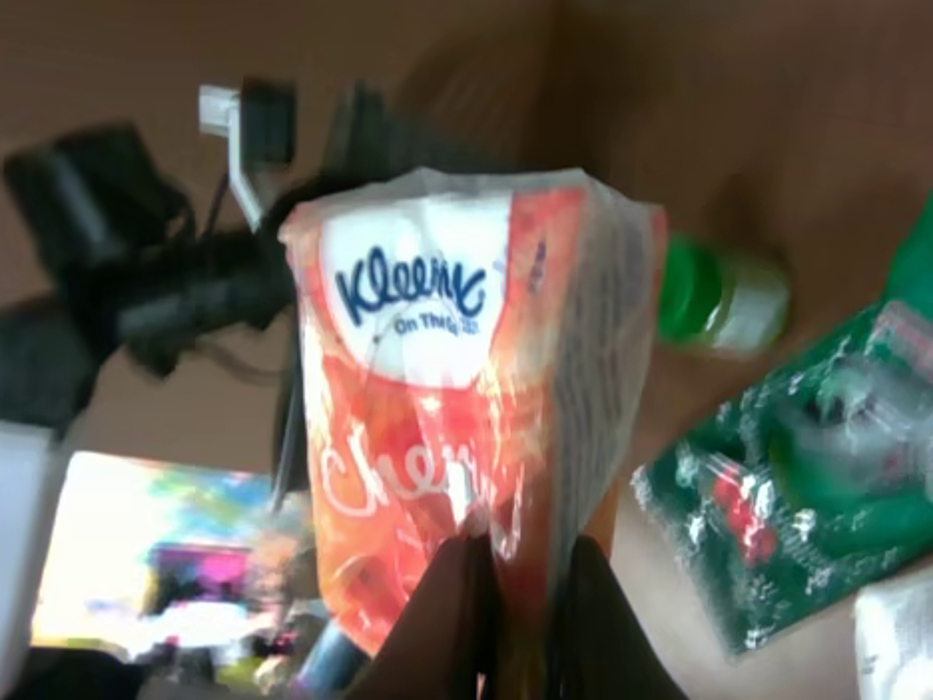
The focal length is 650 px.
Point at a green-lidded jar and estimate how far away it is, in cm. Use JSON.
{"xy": [724, 290], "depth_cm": 41.1}
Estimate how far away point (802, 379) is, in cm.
39.4
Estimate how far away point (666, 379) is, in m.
0.55
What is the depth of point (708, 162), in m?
0.55
